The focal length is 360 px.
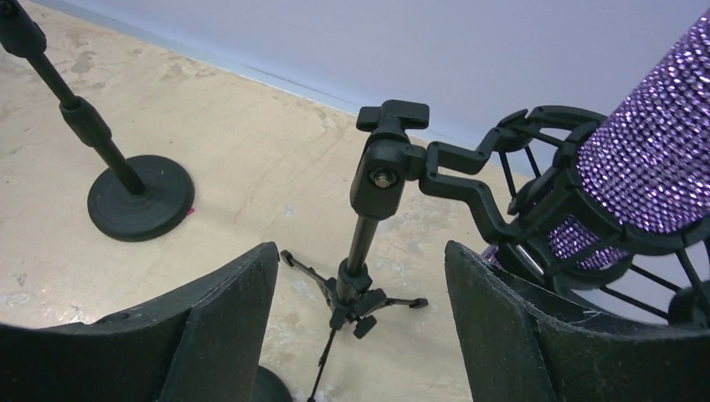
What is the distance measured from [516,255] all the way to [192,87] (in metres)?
0.53

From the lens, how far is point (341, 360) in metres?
0.36

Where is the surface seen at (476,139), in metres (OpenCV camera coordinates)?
(0.167, -0.096, 0.526)

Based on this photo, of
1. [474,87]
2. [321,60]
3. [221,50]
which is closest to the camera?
[474,87]

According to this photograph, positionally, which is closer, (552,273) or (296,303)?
(552,273)

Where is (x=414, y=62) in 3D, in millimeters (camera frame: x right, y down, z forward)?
(67, -184, 464)

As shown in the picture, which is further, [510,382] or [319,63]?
[319,63]

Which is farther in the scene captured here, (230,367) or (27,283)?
(27,283)

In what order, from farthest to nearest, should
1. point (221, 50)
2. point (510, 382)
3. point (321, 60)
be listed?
point (221, 50) > point (321, 60) > point (510, 382)

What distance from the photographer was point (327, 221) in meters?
0.44

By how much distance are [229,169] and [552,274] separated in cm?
41.1

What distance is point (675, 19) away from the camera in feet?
1.10

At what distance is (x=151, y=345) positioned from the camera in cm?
7.2

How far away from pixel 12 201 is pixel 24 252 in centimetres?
7.0

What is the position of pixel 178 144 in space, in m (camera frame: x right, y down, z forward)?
(-0.235, -0.079, 0.464)

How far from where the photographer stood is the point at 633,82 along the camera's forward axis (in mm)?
392

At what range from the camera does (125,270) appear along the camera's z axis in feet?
1.24

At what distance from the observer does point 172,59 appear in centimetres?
53.7

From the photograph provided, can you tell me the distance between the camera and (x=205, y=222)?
0.42 m

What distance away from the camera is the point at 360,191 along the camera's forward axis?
0.451 ft

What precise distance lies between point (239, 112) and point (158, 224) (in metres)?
0.19

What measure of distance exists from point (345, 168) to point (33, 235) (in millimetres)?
352

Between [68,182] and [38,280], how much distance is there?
0.12 meters
